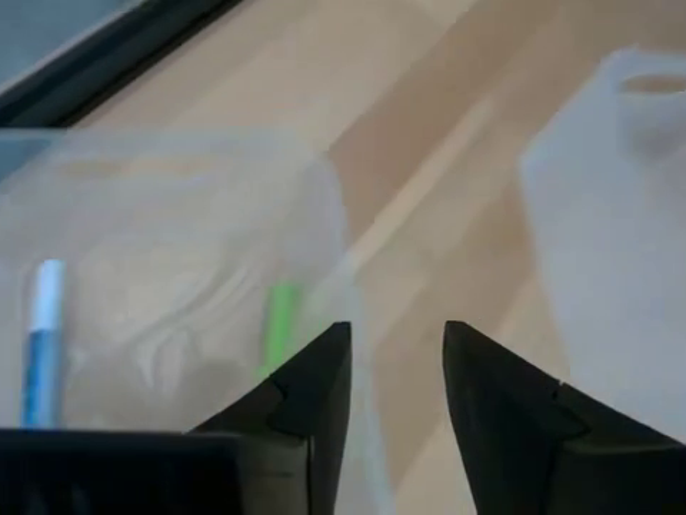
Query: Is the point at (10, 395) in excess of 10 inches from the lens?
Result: no
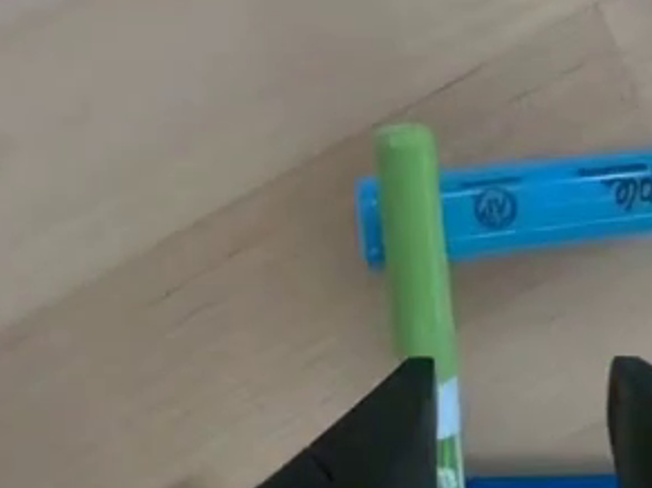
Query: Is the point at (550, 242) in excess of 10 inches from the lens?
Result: no
